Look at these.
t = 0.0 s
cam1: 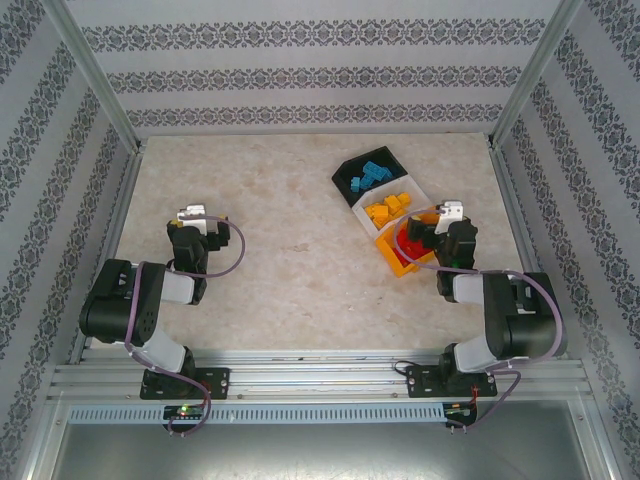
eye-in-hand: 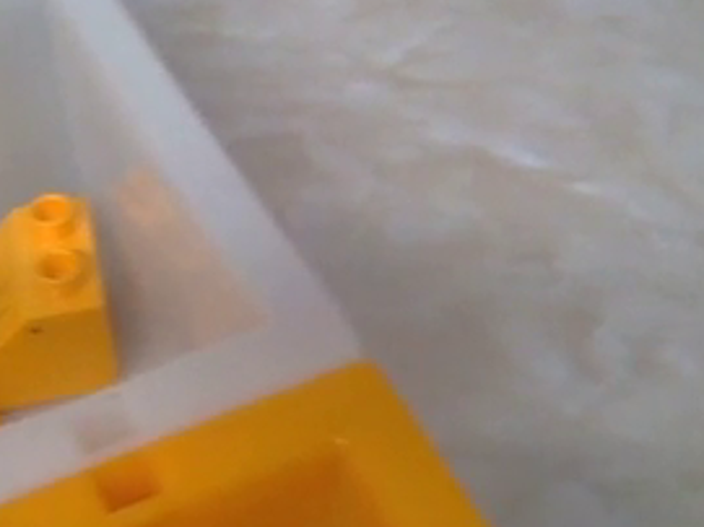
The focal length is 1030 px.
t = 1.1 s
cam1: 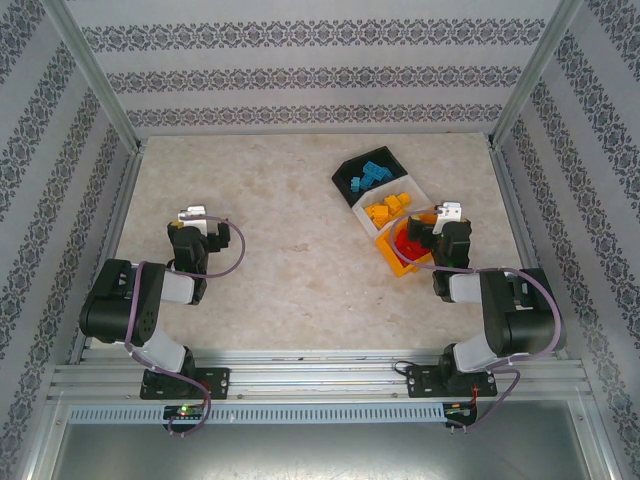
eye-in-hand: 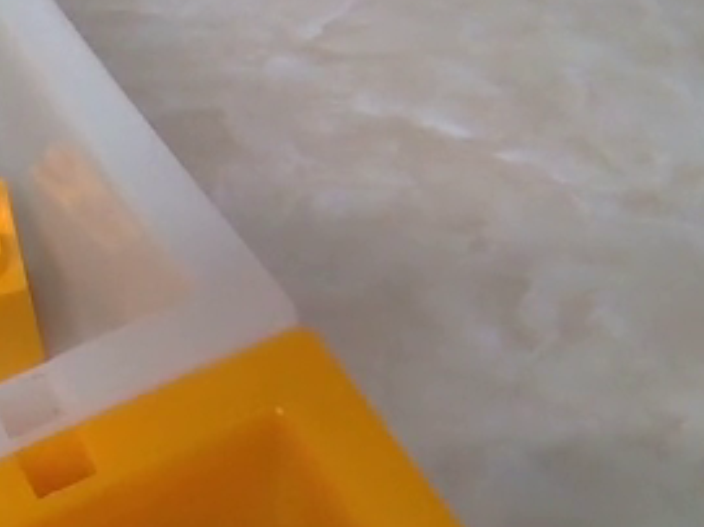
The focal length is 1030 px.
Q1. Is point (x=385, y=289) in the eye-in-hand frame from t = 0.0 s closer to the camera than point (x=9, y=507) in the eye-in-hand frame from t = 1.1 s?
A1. nope

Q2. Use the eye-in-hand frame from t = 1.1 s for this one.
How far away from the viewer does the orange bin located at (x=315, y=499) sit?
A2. roughly 0.118 metres

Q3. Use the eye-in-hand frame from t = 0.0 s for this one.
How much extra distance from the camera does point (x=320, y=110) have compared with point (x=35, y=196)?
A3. roughly 0.071 metres

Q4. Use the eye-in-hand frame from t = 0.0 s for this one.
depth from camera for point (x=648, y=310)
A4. roughly 0.248 metres

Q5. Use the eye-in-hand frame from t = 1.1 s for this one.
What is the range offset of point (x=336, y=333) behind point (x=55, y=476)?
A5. roughly 0.120 metres

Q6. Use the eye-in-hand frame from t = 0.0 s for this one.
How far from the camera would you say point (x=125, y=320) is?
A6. roughly 0.218 metres

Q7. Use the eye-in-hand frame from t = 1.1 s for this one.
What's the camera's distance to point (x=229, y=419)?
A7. roughly 0.117 metres

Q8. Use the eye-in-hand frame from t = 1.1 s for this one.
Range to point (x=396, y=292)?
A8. roughly 0.240 metres

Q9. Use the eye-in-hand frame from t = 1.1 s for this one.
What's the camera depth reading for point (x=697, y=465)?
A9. roughly 0.215 metres

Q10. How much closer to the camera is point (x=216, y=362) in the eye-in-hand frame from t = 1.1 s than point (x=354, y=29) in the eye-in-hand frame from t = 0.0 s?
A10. 0.198 metres

